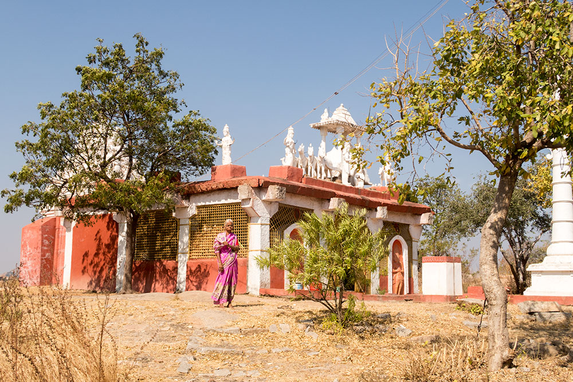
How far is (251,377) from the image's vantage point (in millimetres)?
6922

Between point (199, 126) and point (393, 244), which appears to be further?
point (393, 244)

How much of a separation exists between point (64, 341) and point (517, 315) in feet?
29.2

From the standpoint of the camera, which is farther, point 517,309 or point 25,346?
point 517,309

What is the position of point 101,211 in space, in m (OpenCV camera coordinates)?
(-5.55, 0.62, 17.20)

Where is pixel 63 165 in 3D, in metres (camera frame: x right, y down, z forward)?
(-5.68, -0.64, 14.59)

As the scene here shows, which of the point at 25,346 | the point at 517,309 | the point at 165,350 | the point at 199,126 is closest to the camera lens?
the point at 25,346

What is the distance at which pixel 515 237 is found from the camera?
82.0 ft

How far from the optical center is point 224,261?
1114 cm

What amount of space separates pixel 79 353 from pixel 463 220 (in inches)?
893

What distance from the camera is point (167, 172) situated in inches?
606

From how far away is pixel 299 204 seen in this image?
49.4ft

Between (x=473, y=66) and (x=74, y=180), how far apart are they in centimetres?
979

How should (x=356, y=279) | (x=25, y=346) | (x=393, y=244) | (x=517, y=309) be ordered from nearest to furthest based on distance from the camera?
(x=25, y=346), (x=356, y=279), (x=517, y=309), (x=393, y=244)

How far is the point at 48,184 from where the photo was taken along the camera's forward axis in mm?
14523

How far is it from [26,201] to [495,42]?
11.4 metres

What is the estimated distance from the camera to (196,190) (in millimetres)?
14727

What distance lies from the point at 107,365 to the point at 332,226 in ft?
15.0

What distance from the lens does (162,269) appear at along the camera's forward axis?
15828 millimetres

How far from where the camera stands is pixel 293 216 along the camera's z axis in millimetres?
15086

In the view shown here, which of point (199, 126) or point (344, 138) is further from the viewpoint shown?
point (199, 126)

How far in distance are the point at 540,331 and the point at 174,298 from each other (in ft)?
24.1

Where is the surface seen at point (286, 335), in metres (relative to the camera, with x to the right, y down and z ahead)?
(0.00, 2.24, 8.86)
